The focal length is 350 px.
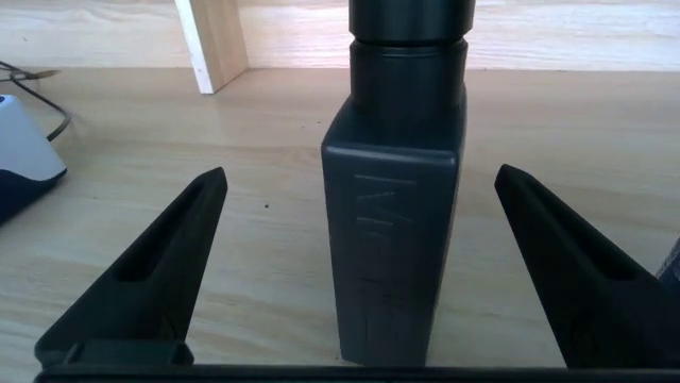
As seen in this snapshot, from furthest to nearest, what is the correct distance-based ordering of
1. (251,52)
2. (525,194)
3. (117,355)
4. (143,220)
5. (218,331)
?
(251,52) → (143,220) → (218,331) → (525,194) → (117,355)

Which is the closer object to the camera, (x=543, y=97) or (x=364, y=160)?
(x=364, y=160)

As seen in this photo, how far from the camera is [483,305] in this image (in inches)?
6.26

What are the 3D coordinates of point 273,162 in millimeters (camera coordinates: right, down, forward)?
(-51, -25, 272)

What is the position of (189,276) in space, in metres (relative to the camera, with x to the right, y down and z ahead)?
(-0.037, 0.020, 0.087)

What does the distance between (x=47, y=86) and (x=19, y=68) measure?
15.5 centimetres

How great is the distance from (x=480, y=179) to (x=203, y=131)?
0.248m

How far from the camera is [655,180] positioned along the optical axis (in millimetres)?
226

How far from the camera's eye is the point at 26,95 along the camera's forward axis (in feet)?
1.529

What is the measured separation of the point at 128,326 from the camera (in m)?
0.065

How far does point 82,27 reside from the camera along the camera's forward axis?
523 millimetres

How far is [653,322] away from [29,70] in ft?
2.598

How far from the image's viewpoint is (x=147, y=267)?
0.080 m

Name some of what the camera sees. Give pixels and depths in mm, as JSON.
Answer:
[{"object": "bottle", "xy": [392, 213], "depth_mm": 83}]

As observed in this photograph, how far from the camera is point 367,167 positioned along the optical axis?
78mm

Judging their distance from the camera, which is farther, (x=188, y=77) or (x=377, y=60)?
(x=188, y=77)

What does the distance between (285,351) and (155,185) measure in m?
0.174

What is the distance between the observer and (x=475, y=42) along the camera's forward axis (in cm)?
39.6
